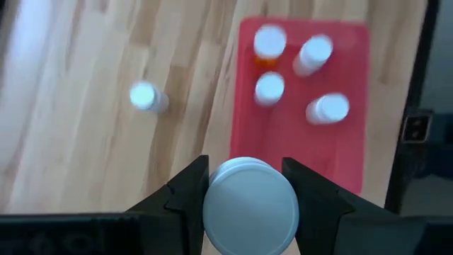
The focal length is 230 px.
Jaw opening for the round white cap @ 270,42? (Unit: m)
Roughly 0.045 meters.
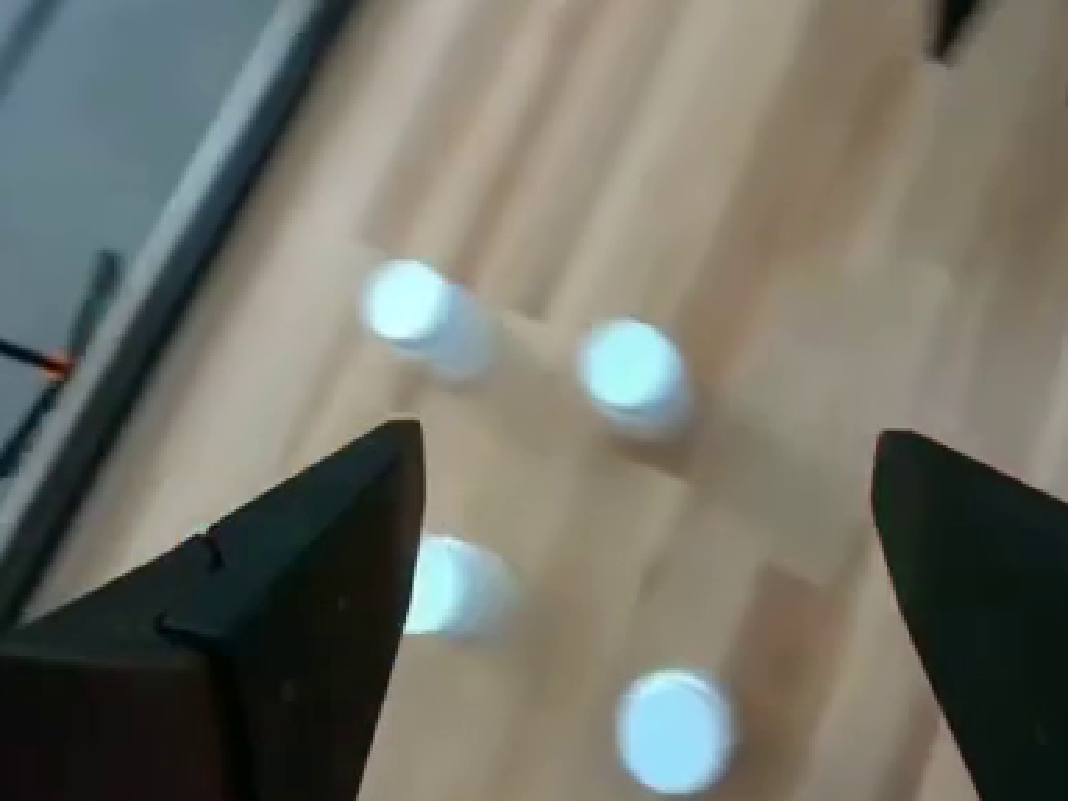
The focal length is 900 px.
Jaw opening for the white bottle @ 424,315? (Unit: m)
Roughly 0.036 meters.
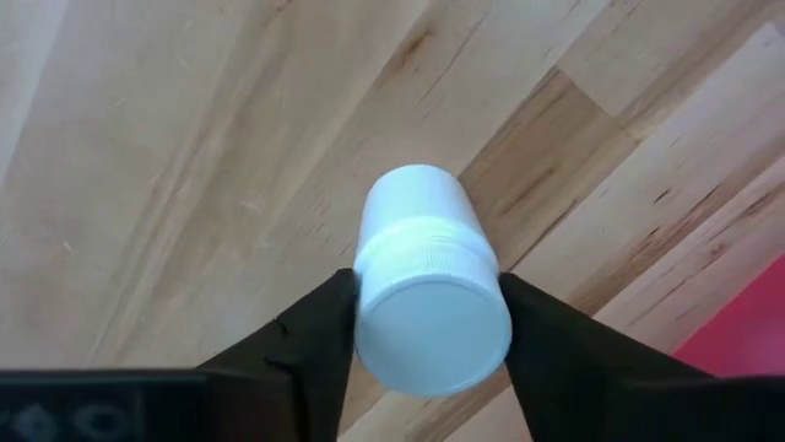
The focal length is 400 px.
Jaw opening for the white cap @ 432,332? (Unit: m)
Roughly 0.031 meters.
